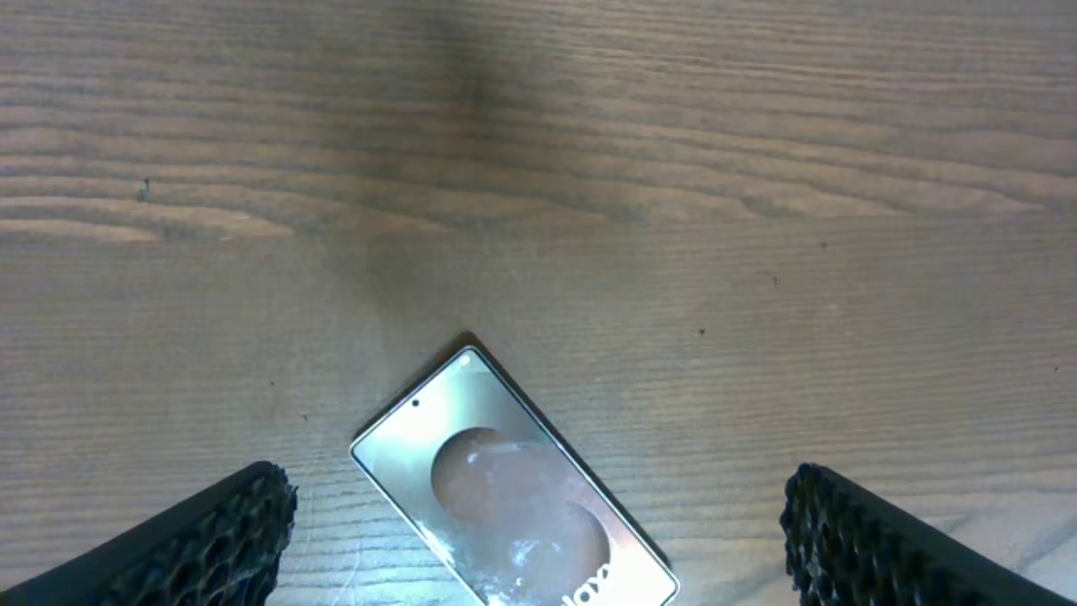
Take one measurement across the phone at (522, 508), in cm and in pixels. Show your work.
Real size ~ 7.9 cm
Endpoints: (452, 569), (578, 461)
Size in the image = sqrt((578 - 452)**2 + (569 - 461)**2) = 166 px
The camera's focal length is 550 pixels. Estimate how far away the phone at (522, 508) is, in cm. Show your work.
Distance from the camera = focal length * real size / size in the image = 550 * 7.9 / 166 = 26.2 cm
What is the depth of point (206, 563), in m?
0.078
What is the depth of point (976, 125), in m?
0.340
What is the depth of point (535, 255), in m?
0.284
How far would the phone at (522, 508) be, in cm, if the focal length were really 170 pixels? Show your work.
Distance from the camera = focal length * real size / size in the image = 170 * 7.9 / 166 = 8.1 cm
